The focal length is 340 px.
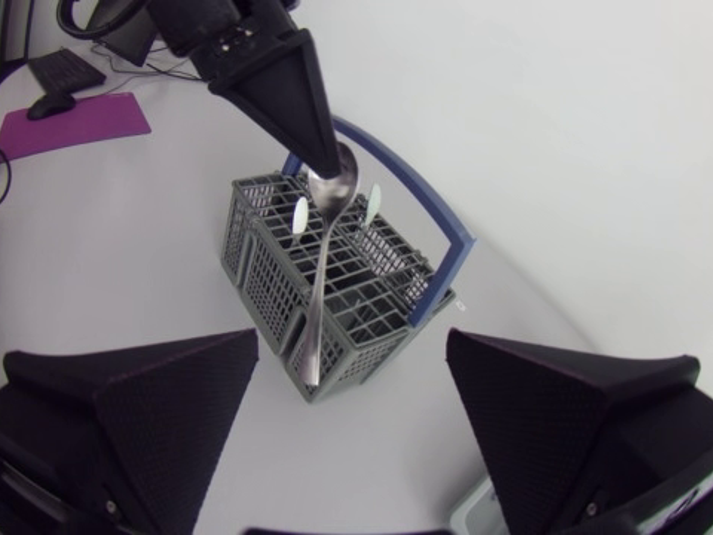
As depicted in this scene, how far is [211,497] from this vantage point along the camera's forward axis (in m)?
0.215

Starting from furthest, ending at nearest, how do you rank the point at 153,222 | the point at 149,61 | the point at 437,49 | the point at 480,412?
the point at 149,61, the point at 437,49, the point at 153,222, the point at 480,412

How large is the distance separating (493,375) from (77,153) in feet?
2.136

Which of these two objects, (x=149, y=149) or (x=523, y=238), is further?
(x=523, y=238)

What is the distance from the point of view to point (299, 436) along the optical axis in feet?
0.952

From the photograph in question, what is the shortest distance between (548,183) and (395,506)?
65.1 centimetres

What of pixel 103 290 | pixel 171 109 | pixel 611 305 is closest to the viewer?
pixel 103 290

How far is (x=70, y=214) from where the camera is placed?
0.334 meters

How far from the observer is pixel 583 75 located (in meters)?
0.487

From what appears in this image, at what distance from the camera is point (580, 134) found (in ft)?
1.765

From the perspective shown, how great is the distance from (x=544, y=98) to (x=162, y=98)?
875mm

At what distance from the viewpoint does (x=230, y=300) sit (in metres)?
0.368

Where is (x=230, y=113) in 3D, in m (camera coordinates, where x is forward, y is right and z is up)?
(0.713, -0.303, 0.367)

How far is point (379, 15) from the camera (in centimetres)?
74.5

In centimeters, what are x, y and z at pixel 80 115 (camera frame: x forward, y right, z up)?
(47.6, -58.0, 30.9)

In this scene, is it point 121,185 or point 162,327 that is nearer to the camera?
point 162,327

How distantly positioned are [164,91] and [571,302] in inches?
43.81

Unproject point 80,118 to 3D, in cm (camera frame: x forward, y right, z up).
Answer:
(47.0, -56.9, 29.8)

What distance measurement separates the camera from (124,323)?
0.286m

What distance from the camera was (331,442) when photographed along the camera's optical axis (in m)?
0.297

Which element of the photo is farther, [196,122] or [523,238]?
[523,238]

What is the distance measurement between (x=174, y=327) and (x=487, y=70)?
2.505ft

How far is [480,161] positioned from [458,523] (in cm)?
70.1
